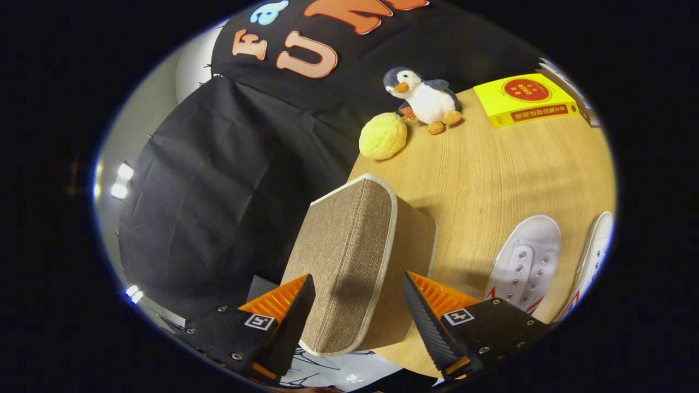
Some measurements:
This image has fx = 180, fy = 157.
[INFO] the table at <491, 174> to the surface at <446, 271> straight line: 20.2 centimetres.
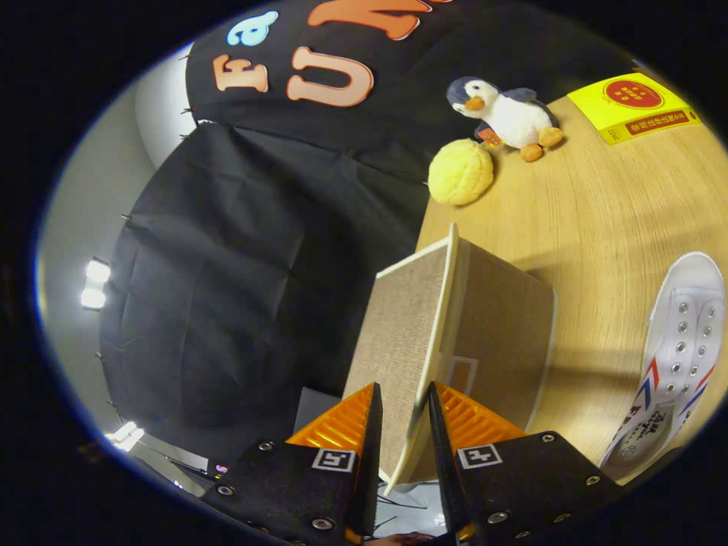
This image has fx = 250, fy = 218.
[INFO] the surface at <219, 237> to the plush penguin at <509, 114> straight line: 110.6 centimetres.
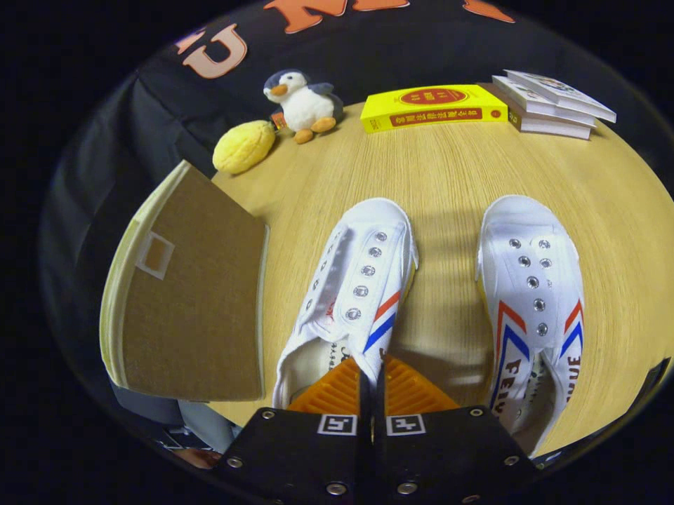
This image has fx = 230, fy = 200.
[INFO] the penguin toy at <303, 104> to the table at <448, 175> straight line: 36.1 centimetres.
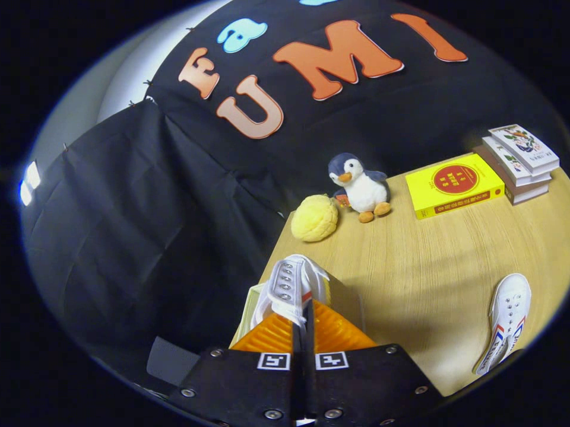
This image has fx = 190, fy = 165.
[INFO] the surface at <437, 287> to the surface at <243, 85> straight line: 99.7 centimetres.
